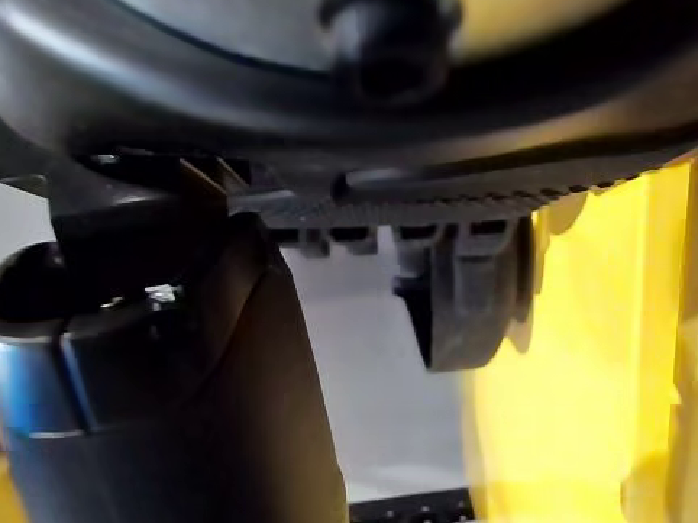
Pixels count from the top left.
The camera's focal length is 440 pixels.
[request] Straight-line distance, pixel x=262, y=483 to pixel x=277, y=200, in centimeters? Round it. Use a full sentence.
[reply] The actual distance between pixel x=262, y=483 and pixel x=277, y=200 is close to 5 cm.
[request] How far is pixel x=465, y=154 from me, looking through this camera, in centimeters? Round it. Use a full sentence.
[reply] From where the picture was taken, pixel x=465, y=154 is about 7 cm away.
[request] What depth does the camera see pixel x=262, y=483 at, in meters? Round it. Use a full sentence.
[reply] The depth of pixel x=262, y=483 is 0.06 m.
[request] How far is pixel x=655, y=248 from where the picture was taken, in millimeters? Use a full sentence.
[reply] In camera coordinates, pixel x=655, y=248 has a depth of 102 mm.
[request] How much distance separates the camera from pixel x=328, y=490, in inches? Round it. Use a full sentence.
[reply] From where the picture was taken, pixel x=328, y=490 is about 3 in away.
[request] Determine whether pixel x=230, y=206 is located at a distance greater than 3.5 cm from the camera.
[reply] Yes.
